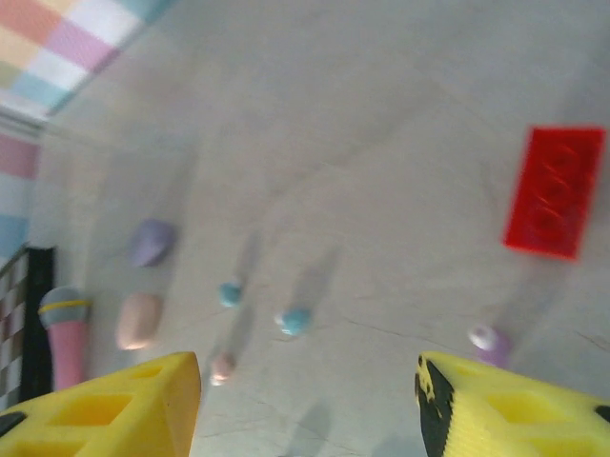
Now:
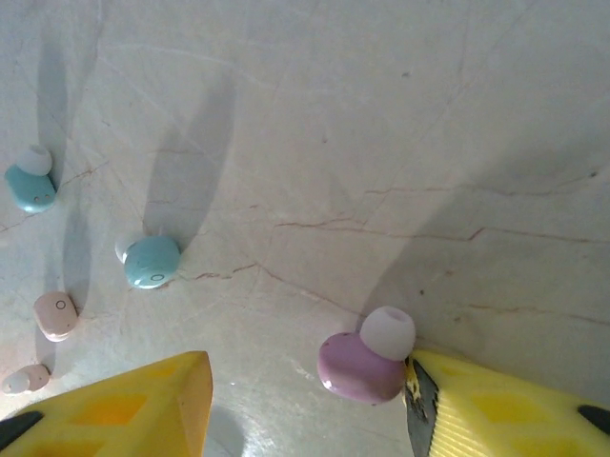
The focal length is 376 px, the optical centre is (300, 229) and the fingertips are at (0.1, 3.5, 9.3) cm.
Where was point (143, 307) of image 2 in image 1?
[279, 354]
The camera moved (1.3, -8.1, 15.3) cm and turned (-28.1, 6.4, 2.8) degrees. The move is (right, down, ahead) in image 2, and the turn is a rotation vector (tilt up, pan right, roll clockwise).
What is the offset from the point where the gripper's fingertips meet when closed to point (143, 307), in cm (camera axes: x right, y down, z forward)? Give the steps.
In image 1: (279, 354)
Lens distortion: small
With the camera's turn undone = (279, 354) rotated by (28.1, -6.4, -2.8) degrees = (239, 167)
Parallax in y = 167 − 307 = -140 px
Pixels from centre = 167 − 229 = -62 px
Depth = (focal length × move down − pixels from centre × move ahead) ÷ parallax = (376 × (-8.1) − (-62) × 15.3) ÷ (-140) = (-3045.6 − (-948.6)) ÷ (-140) = -2097 ÷ (-140) = 15.0 cm
Right of the camera = (x − centre x) × depth ÷ focal length = (143 − 300) × 15.0 ÷ 376 = -6.3 cm
Down from the camera = (y − centre y) × depth ÷ focal length = (307 − 229) × 15.0 ÷ 376 = 3.1 cm
Offset = (right, down, depth) − fingertips = (-6.3, 3.1, 15.0) − (0.1, 3.5, 9.3) = (-6.4, -0.4, 5.7) cm
Between the fingers? no
